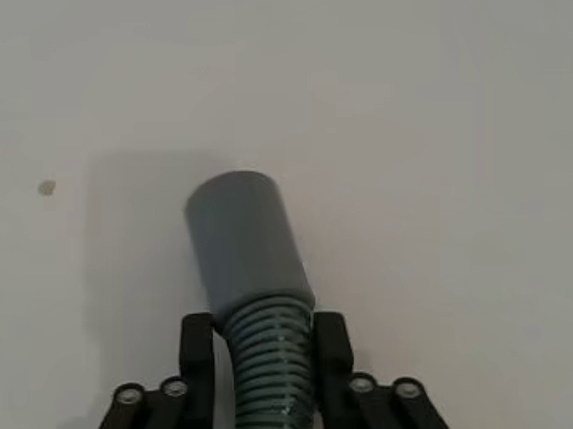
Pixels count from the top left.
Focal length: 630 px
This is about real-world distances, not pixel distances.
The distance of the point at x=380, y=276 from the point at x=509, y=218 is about 49 mm.
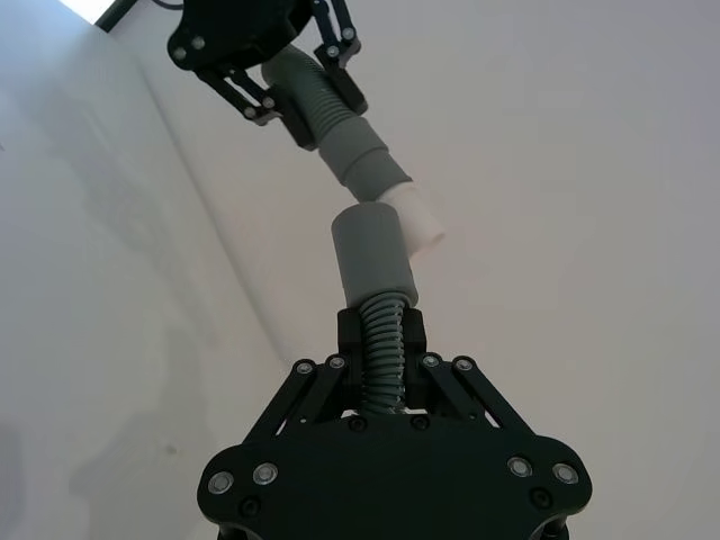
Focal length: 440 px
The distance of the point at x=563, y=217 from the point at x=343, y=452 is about 400 mm.
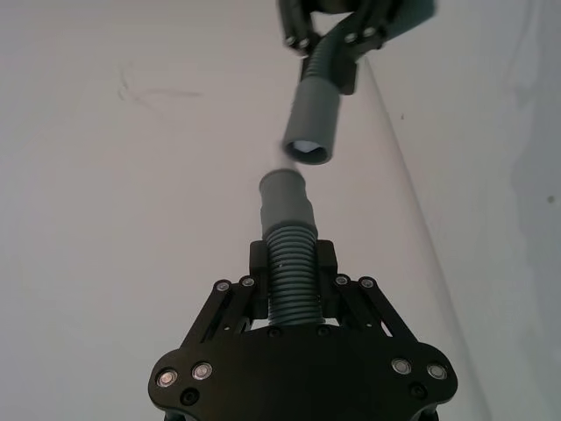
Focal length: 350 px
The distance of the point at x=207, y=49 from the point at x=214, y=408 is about 594 mm.
